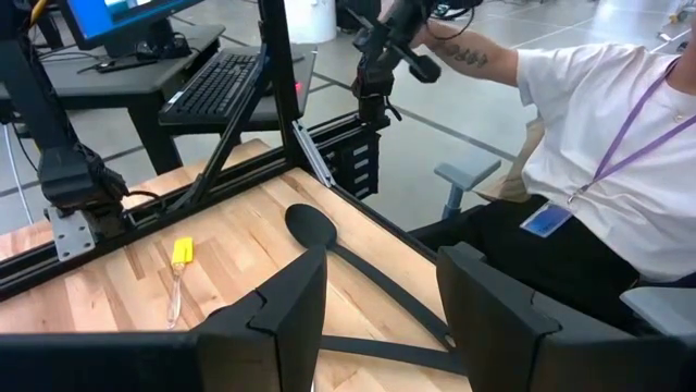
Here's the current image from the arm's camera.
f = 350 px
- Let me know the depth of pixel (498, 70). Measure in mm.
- 762 mm
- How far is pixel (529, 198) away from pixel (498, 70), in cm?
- 32.5 cm
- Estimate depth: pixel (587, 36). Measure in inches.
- 147.8 in
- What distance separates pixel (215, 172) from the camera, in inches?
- 25.6 in
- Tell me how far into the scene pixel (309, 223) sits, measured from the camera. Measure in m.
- 0.591 m
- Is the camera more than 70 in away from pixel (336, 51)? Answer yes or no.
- yes
